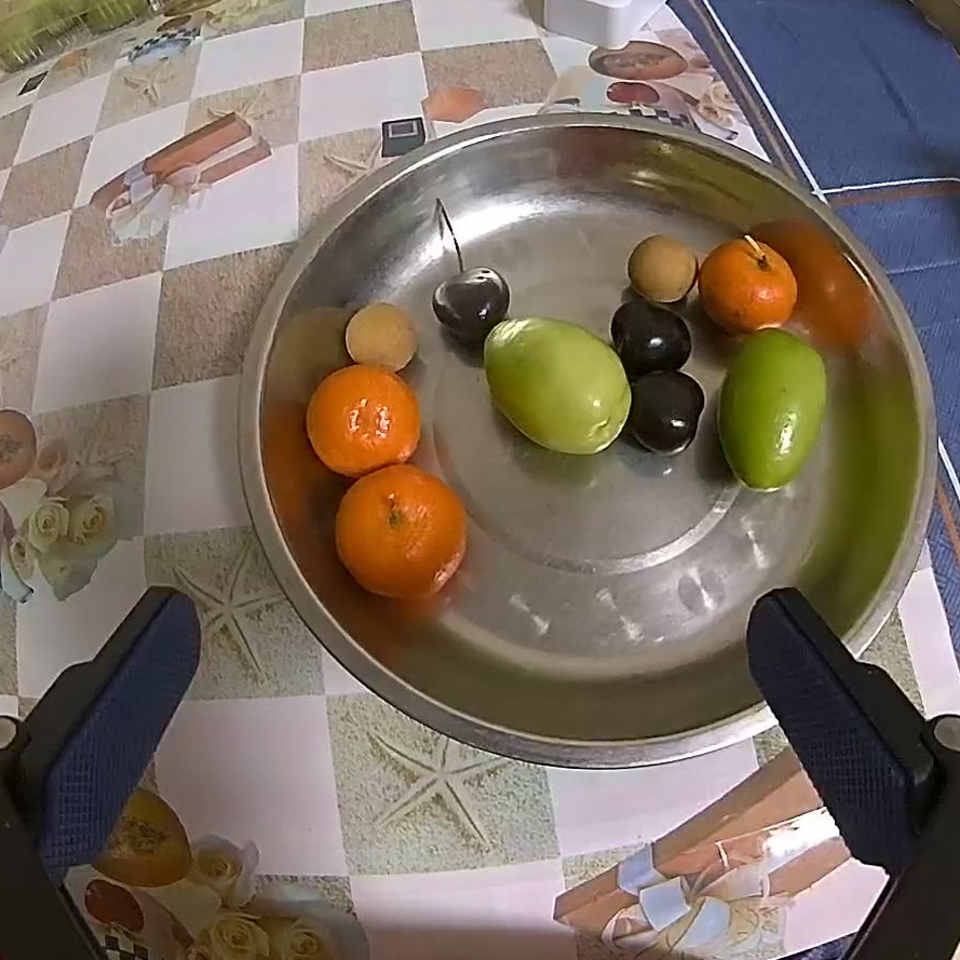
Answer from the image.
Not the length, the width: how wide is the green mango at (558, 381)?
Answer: 4 centimeters
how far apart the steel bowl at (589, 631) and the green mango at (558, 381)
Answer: 8 centimeters
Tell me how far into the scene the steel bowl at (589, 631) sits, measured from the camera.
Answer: 20 centimeters
